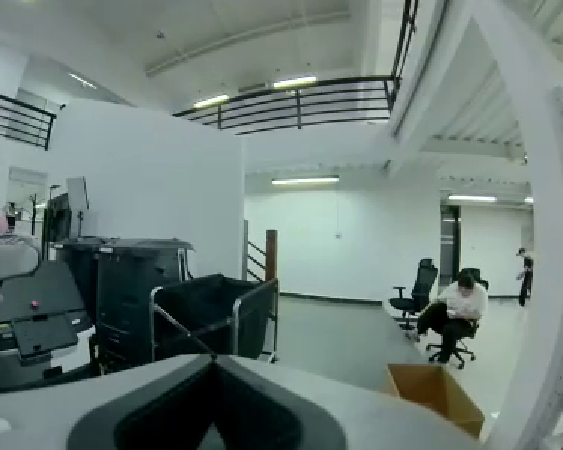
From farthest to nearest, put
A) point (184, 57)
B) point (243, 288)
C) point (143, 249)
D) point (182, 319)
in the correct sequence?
1. point (184, 57)
2. point (243, 288)
3. point (143, 249)
4. point (182, 319)

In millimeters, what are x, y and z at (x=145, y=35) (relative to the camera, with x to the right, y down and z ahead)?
(-2772, -4498, 3776)

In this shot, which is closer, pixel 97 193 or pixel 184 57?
pixel 97 193

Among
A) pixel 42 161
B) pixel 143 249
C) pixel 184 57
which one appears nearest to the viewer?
pixel 143 249

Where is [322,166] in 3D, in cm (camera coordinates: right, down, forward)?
(81.2, -112.1, 445.6)

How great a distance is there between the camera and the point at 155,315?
1002 millimetres

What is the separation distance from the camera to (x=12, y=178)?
6.803 feet

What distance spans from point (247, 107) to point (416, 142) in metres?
2.715

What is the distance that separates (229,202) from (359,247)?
123.44 inches

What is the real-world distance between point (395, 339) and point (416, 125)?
242.4 centimetres

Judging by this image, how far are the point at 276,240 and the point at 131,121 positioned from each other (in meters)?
2.504

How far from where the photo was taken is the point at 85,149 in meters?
2.265

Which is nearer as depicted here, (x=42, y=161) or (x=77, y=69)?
(x=42, y=161)

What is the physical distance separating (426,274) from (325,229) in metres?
1.909

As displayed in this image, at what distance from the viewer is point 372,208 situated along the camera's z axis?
434.7 cm

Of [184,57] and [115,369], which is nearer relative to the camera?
[115,369]

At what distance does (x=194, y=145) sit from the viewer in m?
1.972

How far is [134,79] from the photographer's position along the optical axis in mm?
4575

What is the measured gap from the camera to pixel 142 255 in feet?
3.705

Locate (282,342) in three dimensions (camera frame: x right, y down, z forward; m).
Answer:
(0.052, 1.237, 2.271)

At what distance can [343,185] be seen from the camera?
449.3 cm

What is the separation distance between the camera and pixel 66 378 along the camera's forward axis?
21.73 inches

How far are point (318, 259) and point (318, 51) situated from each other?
5.039 metres
